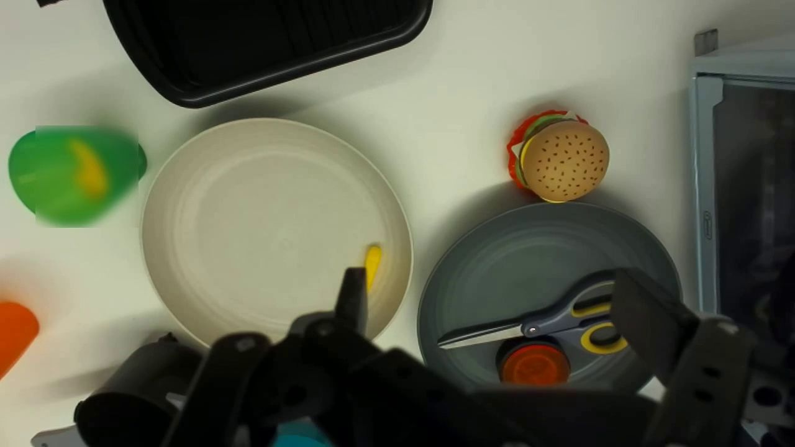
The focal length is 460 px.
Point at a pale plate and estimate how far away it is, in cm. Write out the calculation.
Pixel: (274, 217)
Edges: (141, 235), (408, 224)
Size in the image = √((408 − 141)² + (235 − 224)²) = 267 px
Physical size ≈ 25.1 cm
Depth = focal length × physical size / size in the image = 460 × 25.1 / 267 = 43.2 cm
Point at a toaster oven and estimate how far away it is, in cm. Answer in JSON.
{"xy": [745, 185], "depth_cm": 37.0}
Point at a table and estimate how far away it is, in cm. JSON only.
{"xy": [471, 106], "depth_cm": 40.4}
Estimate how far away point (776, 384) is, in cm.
11.1
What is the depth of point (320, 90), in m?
0.403
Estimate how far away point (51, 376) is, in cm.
50.9
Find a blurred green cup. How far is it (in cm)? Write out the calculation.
Pixel: (53, 176)
Edges: (77, 126), (77, 226)
Size in the image = 226 − 126 = 100 px
Physical size ≈ 8.0 cm
Depth = focal length × physical size / size in the image = 460 × 8.0 / 100 = 36.8 cm
